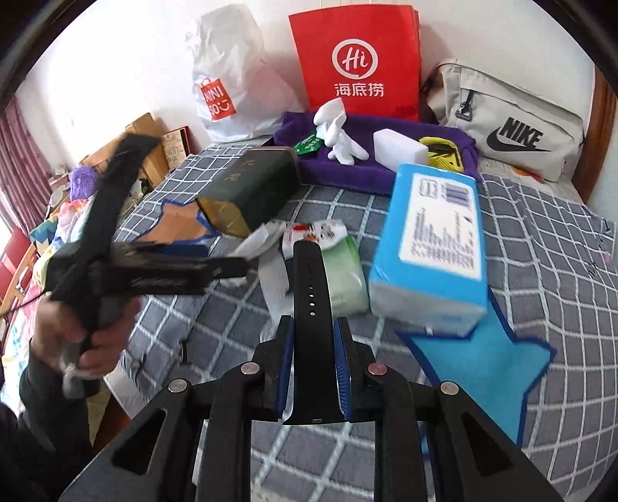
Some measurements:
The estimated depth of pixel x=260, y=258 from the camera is 245 millimeters.
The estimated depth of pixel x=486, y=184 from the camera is 276 millimeters.
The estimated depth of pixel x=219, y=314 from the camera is 219 millimeters.
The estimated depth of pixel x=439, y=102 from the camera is 328 millimeters.
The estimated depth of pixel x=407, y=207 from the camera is 189 millimeters.
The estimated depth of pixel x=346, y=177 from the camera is 288 millimeters.
